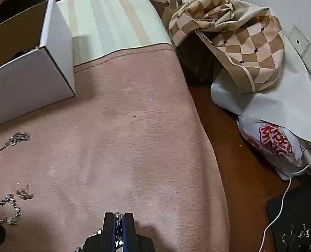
The box at pixel [3, 90] or the checked cloth at pixel [237, 26]: which one is nearer the camera? box
Ranking the spot at [114, 98] and the plastic bag at pixel [273, 143] by distance from the camera, which comes out farther? plastic bag at pixel [273, 143]
Where along the depth axis is the spot at [81, 243], counting from the camera (millimetres)? Leave out the unit. 130
does the spot at [217, 201] sit closer to the lens than the spot at [120, 50] does
True or false? True.
Measure the straight-line distance from the spot at [114, 98] to the spot at [217, 201]. In millimetres, please. Leave out the unit. 132
